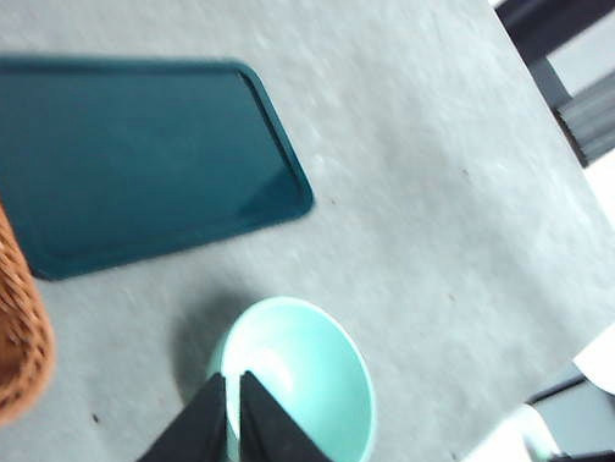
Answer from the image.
how far sideways is the round mint-green ceramic bowl at <304, 383> from the tool tip
A rough figure will do. 5cm right
Distance from the jaw tips to the round mint-green ceramic bowl at <304, 383> along the approach axis? A rough figure will do. 24cm
